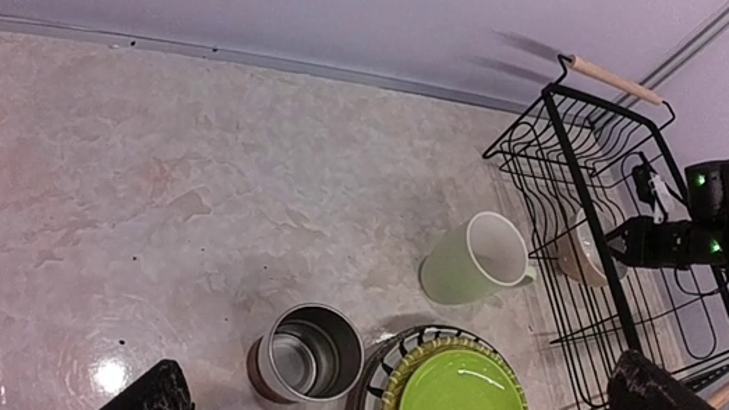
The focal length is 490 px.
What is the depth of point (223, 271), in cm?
42.5
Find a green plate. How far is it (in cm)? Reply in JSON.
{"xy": [463, 405], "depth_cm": 42.8}
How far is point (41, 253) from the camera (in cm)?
33.8
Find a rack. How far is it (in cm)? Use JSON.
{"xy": [568, 154], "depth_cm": 56.0}
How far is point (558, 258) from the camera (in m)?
0.674
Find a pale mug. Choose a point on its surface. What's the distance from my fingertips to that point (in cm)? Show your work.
Where the fingertips would meet: at (397, 388), depth ≈ 9.4 cm
Pale mug: at (478, 272), depth ≈ 45.6 cm
Forward = object depth - fingertip depth = 45.6 - 9.4 = 36.2 cm
Right of the fingertips ≈ 8.2 cm
Down from the fingertips ≈ 7.1 cm
Straight-line distance = √(forward² + right² + down²) = √(36.2² + 8.2² + 7.1²) = 37.8 cm
